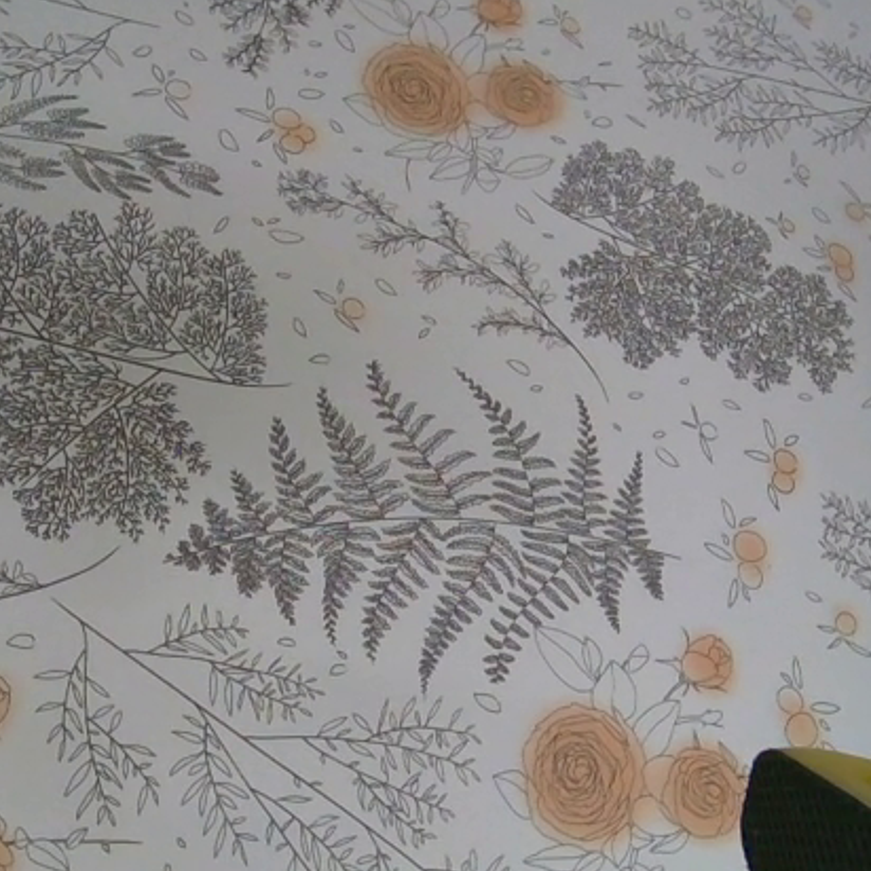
how far do the fingers have to go forward to get to the orange rose @ (x=582, y=757)
118 millimetres
sideways move needed to align with the orange rose @ (x=582, y=757)?
Right by 75 millimetres
